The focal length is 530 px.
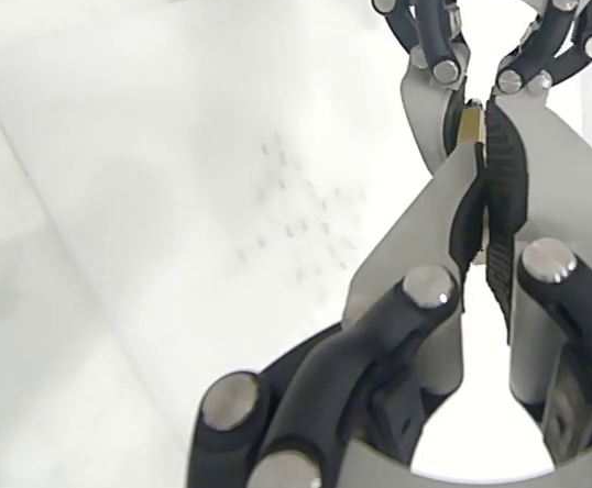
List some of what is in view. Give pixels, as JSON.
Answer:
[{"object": "padlock", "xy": [472, 123]}]

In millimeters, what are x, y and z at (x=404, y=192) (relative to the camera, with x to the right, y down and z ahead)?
(78, -34, 376)

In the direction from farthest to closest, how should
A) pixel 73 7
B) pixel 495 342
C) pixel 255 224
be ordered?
pixel 495 342
pixel 255 224
pixel 73 7

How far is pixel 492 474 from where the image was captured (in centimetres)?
46.4

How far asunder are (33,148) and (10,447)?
137 millimetres

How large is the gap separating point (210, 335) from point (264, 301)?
3.4 centimetres

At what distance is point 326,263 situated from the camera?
354mm

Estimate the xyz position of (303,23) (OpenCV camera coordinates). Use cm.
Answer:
(0.2, -13.5, 32.1)

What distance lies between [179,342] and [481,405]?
26.1 centimetres

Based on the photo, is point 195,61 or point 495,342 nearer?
point 195,61

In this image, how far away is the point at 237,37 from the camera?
305 millimetres

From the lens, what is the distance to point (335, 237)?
355 millimetres

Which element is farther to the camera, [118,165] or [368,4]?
[368,4]

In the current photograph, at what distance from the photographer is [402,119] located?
1.199 ft

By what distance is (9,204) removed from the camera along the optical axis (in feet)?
0.91

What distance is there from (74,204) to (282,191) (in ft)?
0.35

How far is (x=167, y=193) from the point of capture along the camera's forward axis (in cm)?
30.5

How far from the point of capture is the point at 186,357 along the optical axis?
0.33 meters
